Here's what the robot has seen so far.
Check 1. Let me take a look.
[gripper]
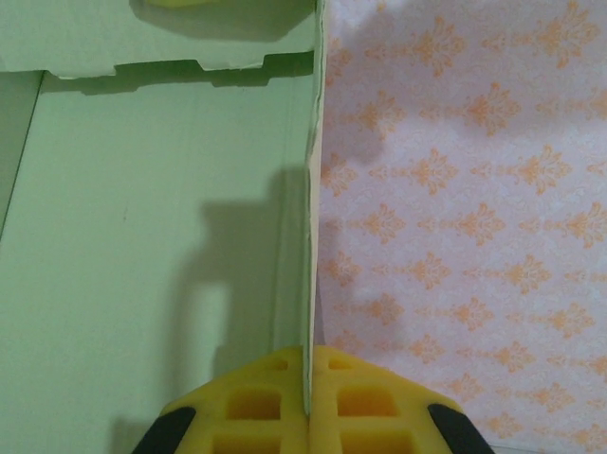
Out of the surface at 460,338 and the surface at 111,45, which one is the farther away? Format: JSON {"estimate": "surface at 460,338"}
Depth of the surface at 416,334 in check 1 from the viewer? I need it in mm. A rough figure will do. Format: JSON {"estimate_mm": 567}
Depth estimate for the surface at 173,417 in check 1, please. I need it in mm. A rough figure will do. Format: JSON {"estimate_mm": 61}
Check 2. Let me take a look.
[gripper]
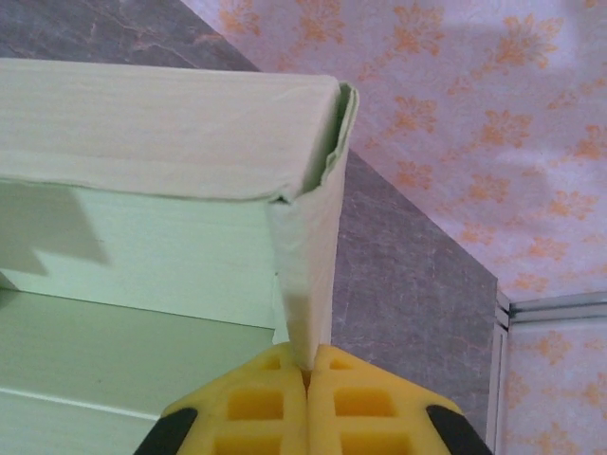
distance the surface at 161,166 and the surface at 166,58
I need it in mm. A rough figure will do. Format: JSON {"estimate_mm": 358}
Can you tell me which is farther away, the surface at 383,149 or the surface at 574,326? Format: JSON {"estimate": "surface at 574,326"}
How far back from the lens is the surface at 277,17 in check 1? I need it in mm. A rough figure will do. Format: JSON {"estimate_mm": 107}
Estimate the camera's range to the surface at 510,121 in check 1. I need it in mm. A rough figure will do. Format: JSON {"estimate_mm": 419}
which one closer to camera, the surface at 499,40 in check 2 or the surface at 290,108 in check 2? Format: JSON {"estimate": "surface at 290,108 in check 2"}
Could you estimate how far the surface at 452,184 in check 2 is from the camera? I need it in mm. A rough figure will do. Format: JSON {"estimate_mm": 481}
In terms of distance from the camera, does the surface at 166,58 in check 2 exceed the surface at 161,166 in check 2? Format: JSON {"estimate": true}
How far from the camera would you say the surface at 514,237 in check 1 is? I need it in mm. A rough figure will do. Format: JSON {"estimate_mm": 472}
